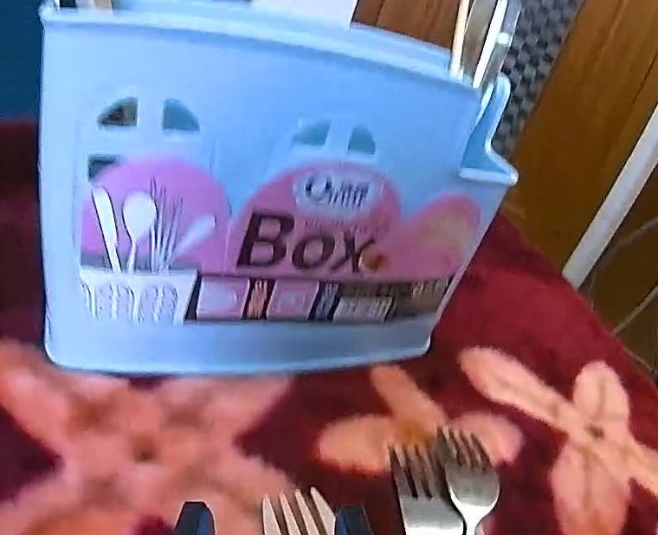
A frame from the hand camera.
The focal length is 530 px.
### Let me know the depth of the spot at pixel [352, 154].
a. 63.1 centimetres b. 33.8 centimetres c. 18.1 centimetres d. 9.7 centimetres
c

### Between the spot at pixel [166, 322] and the spot at pixel [613, 22], which is nearer the lens?
a. the spot at pixel [166, 322] b. the spot at pixel [613, 22]
a

### Tell me how far into the scene the spot at pixel [523, 179] sits, measured from the camera.
a. 298.9 centimetres b. 154.4 centimetres
b

### The spot at pixel [487, 81] — depth?
a. 35.5 centimetres b. 78.4 centimetres c. 52.8 centimetres d. 23.9 centimetres
d

### Estimate how far from the lens the spot at pixel [495, 460] is.
a. 22.1 centimetres b. 11.1 centimetres
a

### What distance is the spot at pixel [473, 489] from the camera at?
a. 18.9 centimetres b. 10.5 centimetres c. 3.2 centimetres d. 5.8 centimetres
a

### Between the spot at pixel [487, 81] and the spot at pixel [523, 179], how far is it?
a. 227.4 centimetres b. 141.6 centimetres
b

### What's the spatial distance between the spot at pixel [613, 22] and the spot at pixel [473, 489]?
a. 152.0 centimetres b. 310.2 centimetres
a

